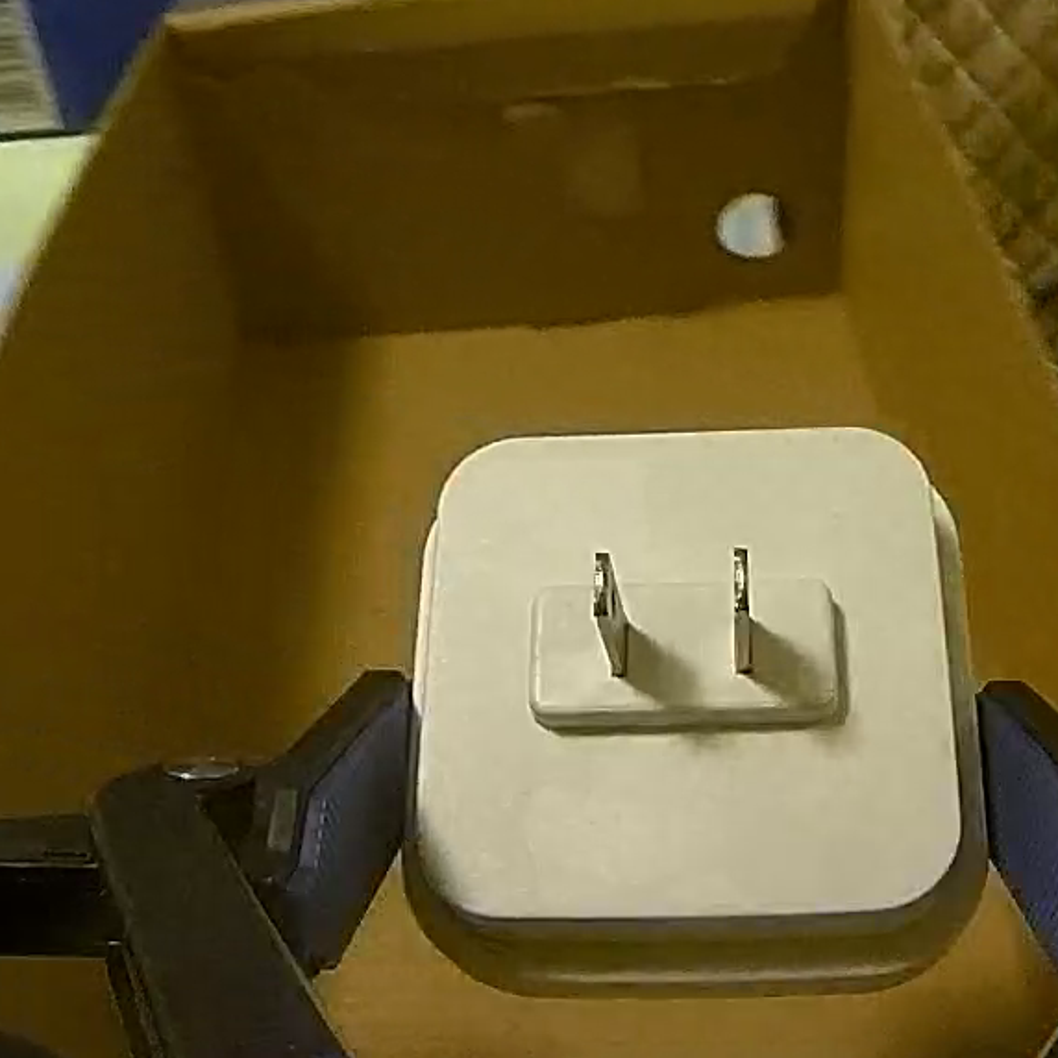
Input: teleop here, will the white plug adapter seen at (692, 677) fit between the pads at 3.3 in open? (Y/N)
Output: Y
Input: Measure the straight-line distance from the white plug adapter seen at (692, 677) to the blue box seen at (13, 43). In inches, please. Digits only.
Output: 22.1
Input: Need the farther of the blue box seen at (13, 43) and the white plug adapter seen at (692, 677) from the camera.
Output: blue box
